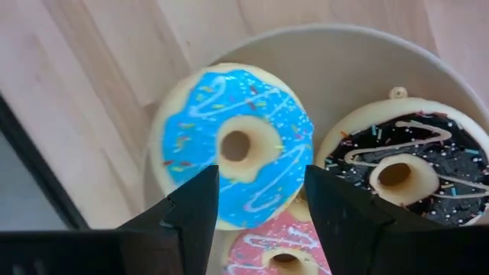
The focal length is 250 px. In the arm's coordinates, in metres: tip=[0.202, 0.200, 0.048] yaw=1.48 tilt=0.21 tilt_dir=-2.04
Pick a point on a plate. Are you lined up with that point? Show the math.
Plate: pixel (398, 53)
Spot straight below the gripper: (270, 165)
Offset right in the image ≈ 0.057 m
Offset up in the image ≈ 0.053 m
Image right, in the arm's axes = (cos(yaw), sin(yaw)) = (cos(1.48), sin(1.48)) = (0.091, 0.996)
Image up, in the arm's axes = (-sin(yaw), cos(yaw)) = (-0.996, 0.091)
Move = offset right * image right + offset up * image up = 0.057 * (0.091, 0.996) + 0.053 * (-0.996, 0.091) = (-0.048, 0.062) m
Goal = tip + move = (0.202, 0.200) + (-0.048, 0.062) = (0.154, 0.262) m
Distance to move = sqrt((-0.048)^2 + 0.062^2) = 0.078 m
Lined up (within 0.02 m)? 0.078 >= 0.02, so no
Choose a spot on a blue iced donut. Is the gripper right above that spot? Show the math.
Blue iced donut: pixel (229, 146)
Spot straight below the gripper: (270, 165)
Offset right in the image ≈ -0.022 m
Offset up in the image ≈ 0.007 m
Image right, in the arm's axes = (cos(yaw), sin(yaw)) = (cos(1.48), sin(1.48)) = (0.091, 0.996)
Image up, in the arm's axes = (-sin(yaw), cos(yaw)) = (-0.996, 0.091)
Move = offset right * image right + offset up * image up = -0.022 * (0.091, 0.996) + 0.007 * (-0.996, 0.091) = (-0.009, -0.021) m
Goal = tip + move = (0.202, 0.200) + (-0.009, -0.021) = (0.193, 0.179) m
Distance to move = sqrt((-0.009)^2 + (-0.021)^2) = 0.023 m
Lined up (within 0.02 m)? 0.023 >= 0.02, so no
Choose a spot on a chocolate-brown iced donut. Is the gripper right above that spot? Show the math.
Chocolate-brown iced donut: pixel (405, 173)
Spot straight below the gripper: (270, 165)
Offset right in the image ≈ 0.070 m
Offset up in the image ≈ -0.006 m
Image right, in the arm's axes = (cos(yaw), sin(yaw)) = (cos(1.48), sin(1.48)) = (0.091, 0.996)
Image up, in the arm's axes = (-sin(yaw), cos(yaw)) = (-0.996, 0.091)
Move = offset right * image right + offset up * image up = 0.070 * (0.091, 0.996) + (-0.006) * (-0.996, 0.091) = (0.012, 0.069) m
Goal = tip + move = (0.202, 0.200) + (0.012, 0.069) = (0.214, 0.269) m
Distance to move = sqrt(0.012^2 + 0.069^2) = 0.070 m
Lined up (within 0.02 m)? 0.070 >= 0.02, so no
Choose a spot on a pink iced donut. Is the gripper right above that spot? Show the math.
Pink iced donut: pixel (279, 252)
Spot straight below the gripper: (270, 165)
Offset right in the image ≈ 0.006 m
Offset up in the image ≈ -0.058 m
Image right, in the arm's axes = (cos(yaw), sin(yaw)) = (cos(1.48), sin(1.48)) = (0.091, 0.996)
Image up, in the arm's axes = (-sin(yaw), cos(yaw)) = (-0.996, 0.091)
Move = offset right * image right + offset up * image up = 0.006 * (0.091, 0.996) + (-0.058) * (-0.996, 0.091) = (0.058, 0.001) m
Goal = tip + move = (0.202, 0.200) + (0.058, 0.001) = (0.260, 0.201) m
Distance to move = sqrt(0.058^2 + 0.001^2) = 0.058 m
Lined up (within 0.02 m)? 0.058 >= 0.02, so no
